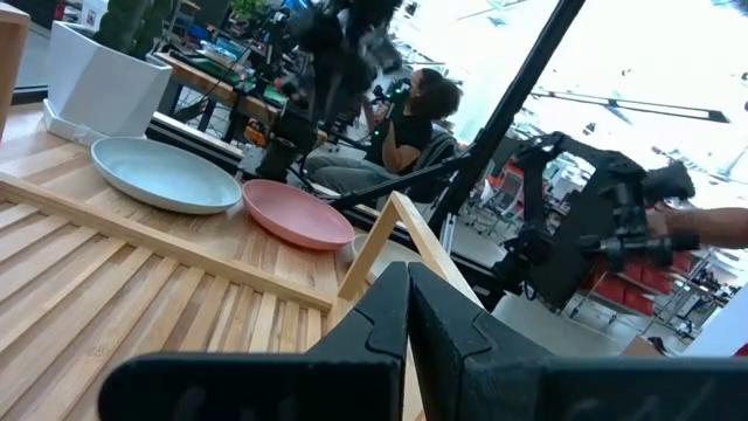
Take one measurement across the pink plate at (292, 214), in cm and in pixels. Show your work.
Actual size ≈ 19.1 cm
Edges: (242, 189), (347, 241)
Size in the image = √((347 − 242)² + (241 − 189)²) = 117 px
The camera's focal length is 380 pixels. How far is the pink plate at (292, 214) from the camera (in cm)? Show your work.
Depth = focal length × actual size / size in the image = 380 × 19.1 / 117 = 62.0 cm
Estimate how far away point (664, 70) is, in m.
3.806
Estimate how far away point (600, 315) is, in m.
3.595
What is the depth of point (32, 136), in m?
0.488
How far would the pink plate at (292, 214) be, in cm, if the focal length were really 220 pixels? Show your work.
Depth = focal length × actual size / size in the image = 220 × 19.1 / 117 = 35.9 cm
